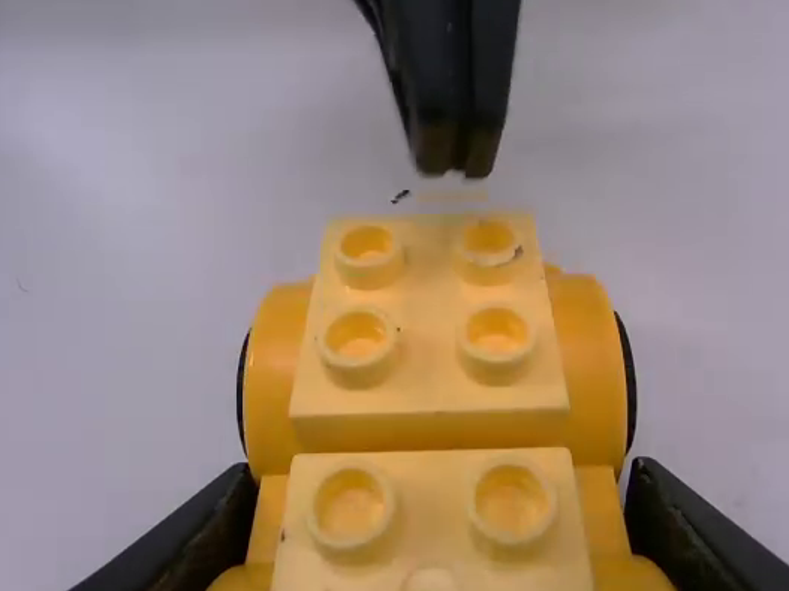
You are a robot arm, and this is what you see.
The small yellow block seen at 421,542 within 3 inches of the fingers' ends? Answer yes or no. yes
